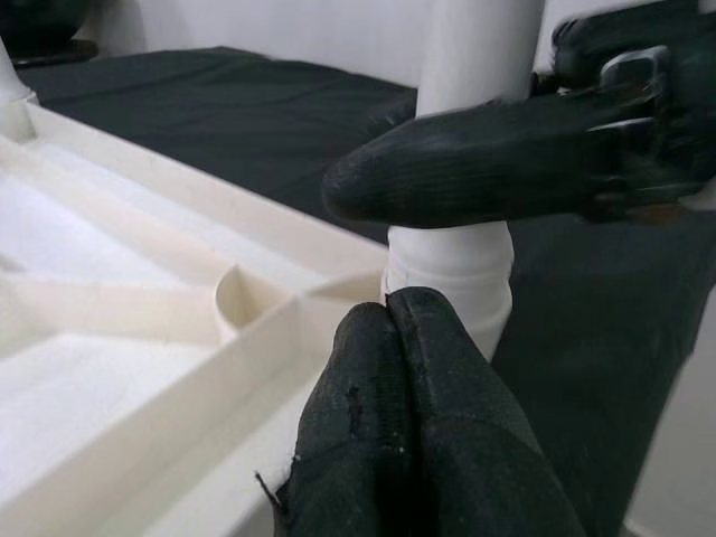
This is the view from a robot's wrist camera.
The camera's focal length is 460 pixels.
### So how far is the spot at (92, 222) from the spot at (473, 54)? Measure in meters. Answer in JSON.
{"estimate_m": 0.231}

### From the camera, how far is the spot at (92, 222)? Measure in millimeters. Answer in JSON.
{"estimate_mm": 262}

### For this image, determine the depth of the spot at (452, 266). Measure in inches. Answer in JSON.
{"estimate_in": 6.4}

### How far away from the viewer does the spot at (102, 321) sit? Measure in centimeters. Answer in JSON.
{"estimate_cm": 19.9}

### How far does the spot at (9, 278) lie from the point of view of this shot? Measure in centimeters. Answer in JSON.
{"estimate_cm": 19.4}

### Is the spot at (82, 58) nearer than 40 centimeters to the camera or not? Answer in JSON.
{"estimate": false}

